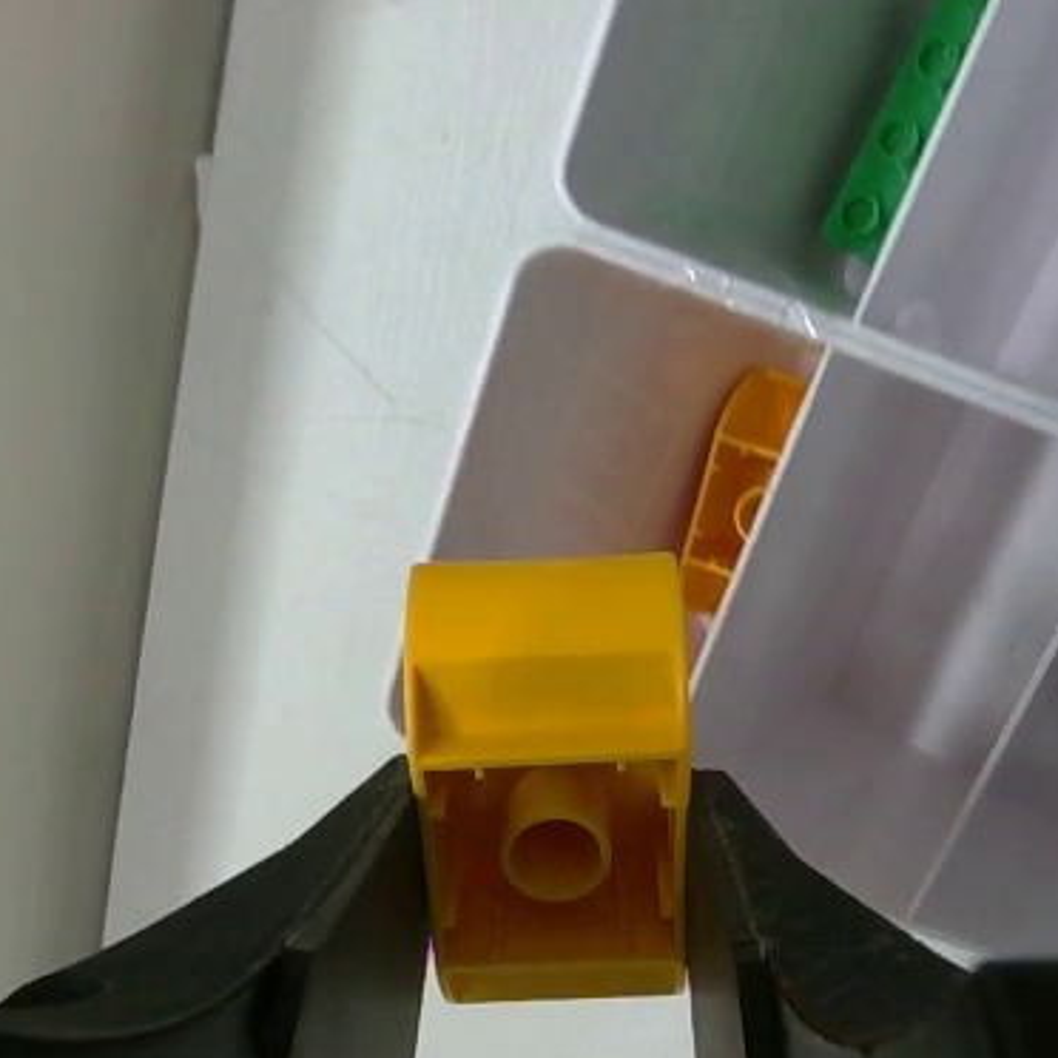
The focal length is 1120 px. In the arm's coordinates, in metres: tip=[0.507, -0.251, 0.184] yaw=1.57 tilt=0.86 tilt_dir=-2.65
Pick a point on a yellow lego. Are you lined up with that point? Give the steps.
Yellow lego: pixel (550, 789)
Spot straight below the gripper: (561, 793)
Error right in the image ≈ 0.008 m
Error up in the image ≈ 0.005 m
Image right, in the arm's axes = (cos(yaw), sin(yaw)) = (cos(1.57), sin(1.57)) = (0.001, 1.000)
Image up, in the arm's axes = (-sin(yaw), cos(yaw)) = (-1.000, 0.001)
Move = error right × image right + error up × image up = 0.008 × (0.001, 1.000) + 0.005 × (-1.000, 0.001) = (-0.005, 0.008) m
New position = tip + move = (0.507, -0.251) + (-0.005, 0.008) = (0.502, -0.243) m
Distance to move = √((-0.005)² + 0.008²) = 0.009 m
Lined up (within 0.02 m)? 0.009 < 0.02, so yes
